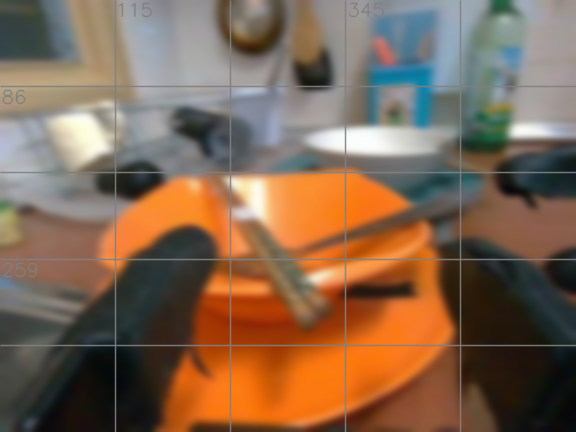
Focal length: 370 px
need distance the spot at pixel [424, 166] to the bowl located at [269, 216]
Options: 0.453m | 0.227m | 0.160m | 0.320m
0.160m

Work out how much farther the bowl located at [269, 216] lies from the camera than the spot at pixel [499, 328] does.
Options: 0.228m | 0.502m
0.228m

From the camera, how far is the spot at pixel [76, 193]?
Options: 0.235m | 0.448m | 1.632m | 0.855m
0.448m

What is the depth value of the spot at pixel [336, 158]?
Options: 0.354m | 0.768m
0.354m

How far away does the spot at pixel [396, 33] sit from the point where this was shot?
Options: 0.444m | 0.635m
0.635m

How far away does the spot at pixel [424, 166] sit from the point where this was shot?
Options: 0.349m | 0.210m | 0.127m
0.349m

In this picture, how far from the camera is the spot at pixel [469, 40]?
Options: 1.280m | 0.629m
0.629m

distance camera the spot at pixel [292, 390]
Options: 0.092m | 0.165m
0.165m

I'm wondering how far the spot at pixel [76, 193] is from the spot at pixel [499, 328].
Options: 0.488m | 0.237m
0.488m

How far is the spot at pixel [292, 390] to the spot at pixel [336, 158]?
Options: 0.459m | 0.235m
0.235m

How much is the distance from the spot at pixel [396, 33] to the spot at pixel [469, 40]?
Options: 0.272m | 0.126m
0.126m

